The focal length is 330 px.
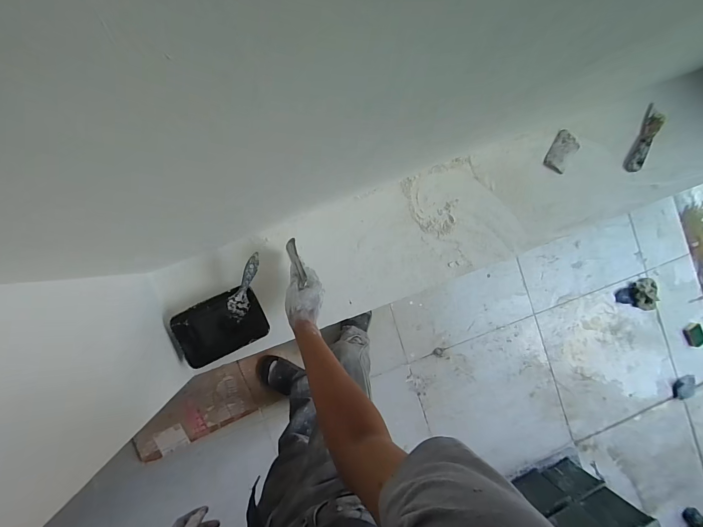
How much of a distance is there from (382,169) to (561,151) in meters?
0.470

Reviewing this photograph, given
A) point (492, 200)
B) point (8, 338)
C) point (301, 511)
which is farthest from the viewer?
point (492, 200)

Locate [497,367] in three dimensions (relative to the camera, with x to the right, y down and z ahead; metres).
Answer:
(0.639, 0.455, 1.453)

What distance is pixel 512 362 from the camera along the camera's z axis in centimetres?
145.7

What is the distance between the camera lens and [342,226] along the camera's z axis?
766mm

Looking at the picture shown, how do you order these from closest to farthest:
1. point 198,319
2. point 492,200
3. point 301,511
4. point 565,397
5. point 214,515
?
point 301,511 → point 198,319 → point 492,200 → point 214,515 → point 565,397

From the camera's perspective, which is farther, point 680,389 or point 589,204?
point 680,389

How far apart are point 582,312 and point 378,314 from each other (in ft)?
3.139

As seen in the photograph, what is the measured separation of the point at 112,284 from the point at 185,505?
115.6 centimetres

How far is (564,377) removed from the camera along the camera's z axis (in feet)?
4.977

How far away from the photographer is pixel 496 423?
146.9 cm

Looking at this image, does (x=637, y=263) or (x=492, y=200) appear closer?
(x=492, y=200)

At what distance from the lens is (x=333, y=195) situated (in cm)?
76.0

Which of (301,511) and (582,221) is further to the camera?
(582,221)

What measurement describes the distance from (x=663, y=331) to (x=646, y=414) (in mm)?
445

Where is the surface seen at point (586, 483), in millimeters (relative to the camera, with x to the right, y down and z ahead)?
(968, 904, 1366)

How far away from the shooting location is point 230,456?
50.25 inches

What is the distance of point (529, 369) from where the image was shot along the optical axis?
147.1cm

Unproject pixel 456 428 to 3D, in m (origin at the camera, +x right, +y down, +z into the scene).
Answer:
(0.445, 0.698, 1.408)

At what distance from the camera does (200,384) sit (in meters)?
1.247

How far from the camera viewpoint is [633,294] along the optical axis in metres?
1.518

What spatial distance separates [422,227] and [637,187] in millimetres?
599

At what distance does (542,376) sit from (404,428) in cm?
66.1
